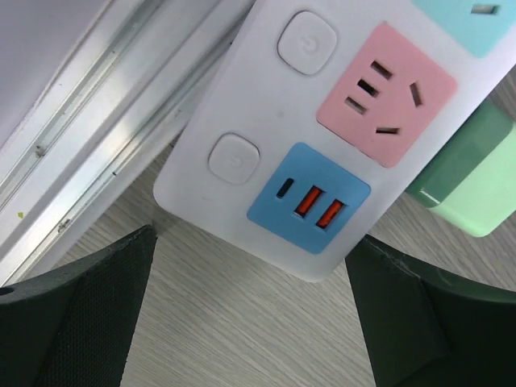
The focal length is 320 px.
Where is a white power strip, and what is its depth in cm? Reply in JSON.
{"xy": [266, 137], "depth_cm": 10.1}
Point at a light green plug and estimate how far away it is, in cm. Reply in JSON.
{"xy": [472, 181], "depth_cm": 11.4}
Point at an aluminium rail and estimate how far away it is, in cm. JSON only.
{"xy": [89, 154], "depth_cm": 13.8}
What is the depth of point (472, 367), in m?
0.068
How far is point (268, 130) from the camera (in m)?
0.100
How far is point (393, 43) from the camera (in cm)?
9.1
